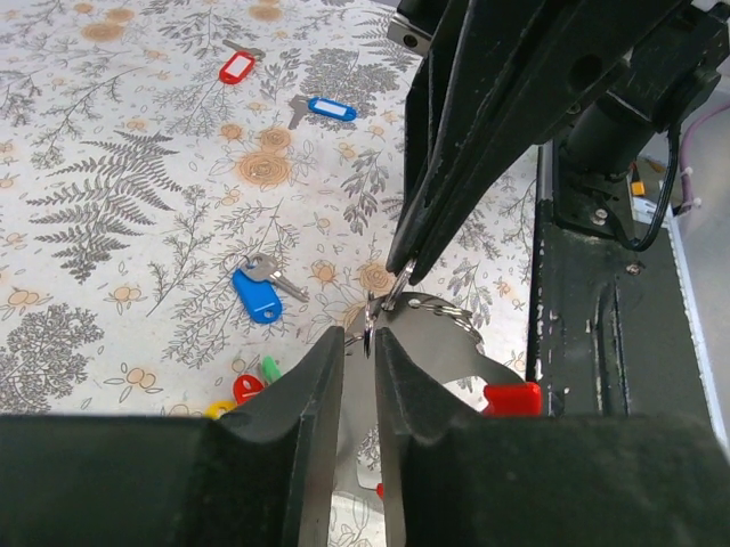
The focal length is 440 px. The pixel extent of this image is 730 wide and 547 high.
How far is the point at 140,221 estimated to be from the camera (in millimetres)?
321

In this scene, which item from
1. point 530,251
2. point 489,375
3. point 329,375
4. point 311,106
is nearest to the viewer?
point 329,375

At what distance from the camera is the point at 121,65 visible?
428 mm

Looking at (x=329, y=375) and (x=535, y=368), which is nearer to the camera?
(x=329, y=375)

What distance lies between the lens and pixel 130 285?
289mm

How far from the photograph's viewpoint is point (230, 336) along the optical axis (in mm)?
278

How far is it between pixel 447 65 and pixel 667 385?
0.896ft

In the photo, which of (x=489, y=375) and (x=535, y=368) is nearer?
(x=489, y=375)

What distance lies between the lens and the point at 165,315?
11.06 inches

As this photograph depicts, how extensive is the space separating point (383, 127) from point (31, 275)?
31.2 cm

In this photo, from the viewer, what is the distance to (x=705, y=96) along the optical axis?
1.094ft

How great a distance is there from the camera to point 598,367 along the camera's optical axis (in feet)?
0.996

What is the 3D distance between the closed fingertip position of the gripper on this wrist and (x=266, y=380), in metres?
0.132

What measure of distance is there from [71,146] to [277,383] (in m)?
0.364

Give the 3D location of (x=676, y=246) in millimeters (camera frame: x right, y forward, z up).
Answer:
(272, 385, 29)

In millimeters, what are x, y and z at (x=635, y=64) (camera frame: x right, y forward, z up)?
(199, 325, 160)

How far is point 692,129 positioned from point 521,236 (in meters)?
0.319

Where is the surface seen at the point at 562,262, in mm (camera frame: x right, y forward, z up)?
(157, 356, 13)

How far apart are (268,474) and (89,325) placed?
0.894 ft

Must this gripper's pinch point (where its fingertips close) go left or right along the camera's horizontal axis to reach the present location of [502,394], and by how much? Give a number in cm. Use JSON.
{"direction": "right", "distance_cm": 5.7}

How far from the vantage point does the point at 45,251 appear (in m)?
0.295

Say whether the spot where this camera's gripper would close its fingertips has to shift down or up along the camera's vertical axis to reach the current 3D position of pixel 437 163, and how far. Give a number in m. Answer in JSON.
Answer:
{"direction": "up", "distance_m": 0.054}

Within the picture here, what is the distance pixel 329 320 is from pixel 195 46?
0.359m

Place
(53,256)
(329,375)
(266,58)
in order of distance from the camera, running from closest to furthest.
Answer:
(329,375) < (53,256) < (266,58)

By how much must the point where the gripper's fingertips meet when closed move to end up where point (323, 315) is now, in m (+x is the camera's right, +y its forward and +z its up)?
(-0.026, 0.149, -0.005)

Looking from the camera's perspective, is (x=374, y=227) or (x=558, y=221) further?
(x=558, y=221)

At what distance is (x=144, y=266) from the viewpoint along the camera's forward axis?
29.9cm
